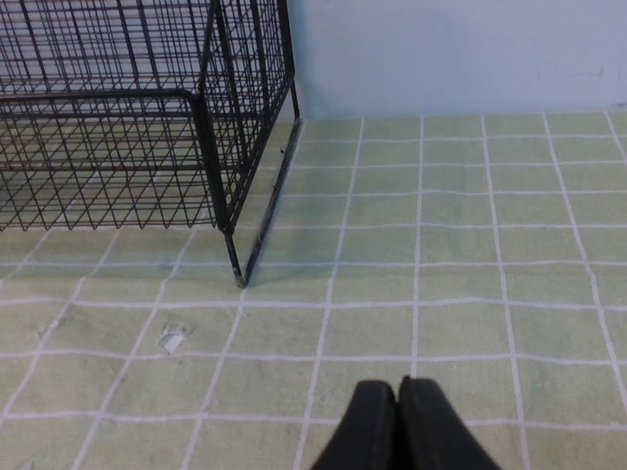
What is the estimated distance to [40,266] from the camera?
46.2 centimetres

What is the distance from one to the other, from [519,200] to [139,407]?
29.0 cm

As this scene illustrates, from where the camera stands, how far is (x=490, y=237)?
0.452 metres

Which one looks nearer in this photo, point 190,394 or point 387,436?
point 387,436

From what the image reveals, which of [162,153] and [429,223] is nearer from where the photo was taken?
[429,223]

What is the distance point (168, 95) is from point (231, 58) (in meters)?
0.084

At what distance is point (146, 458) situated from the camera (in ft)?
1.066

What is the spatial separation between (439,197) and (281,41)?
0.633 ft

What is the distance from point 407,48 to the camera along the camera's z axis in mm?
599

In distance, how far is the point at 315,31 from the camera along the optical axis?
600mm

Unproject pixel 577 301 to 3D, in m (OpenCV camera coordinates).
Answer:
(0.150, 0.038, 0.387)

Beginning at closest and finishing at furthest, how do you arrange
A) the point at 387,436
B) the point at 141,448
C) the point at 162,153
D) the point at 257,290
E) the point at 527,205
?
the point at 387,436, the point at 141,448, the point at 257,290, the point at 527,205, the point at 162,153

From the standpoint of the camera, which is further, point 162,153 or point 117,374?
point 162,153

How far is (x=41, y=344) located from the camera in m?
0.399

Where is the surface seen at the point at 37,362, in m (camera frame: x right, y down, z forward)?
(-0.146, 0.068, 0.387)

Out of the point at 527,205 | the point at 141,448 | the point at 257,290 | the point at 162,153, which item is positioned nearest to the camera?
the point at 141,448

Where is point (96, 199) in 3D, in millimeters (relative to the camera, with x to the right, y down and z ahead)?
(-154, -25, 515)

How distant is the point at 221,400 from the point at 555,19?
0.418 m

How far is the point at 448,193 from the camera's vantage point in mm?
507

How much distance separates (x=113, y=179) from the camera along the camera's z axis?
1.786 feet

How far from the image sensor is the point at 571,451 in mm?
302

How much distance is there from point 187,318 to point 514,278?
0.632ft
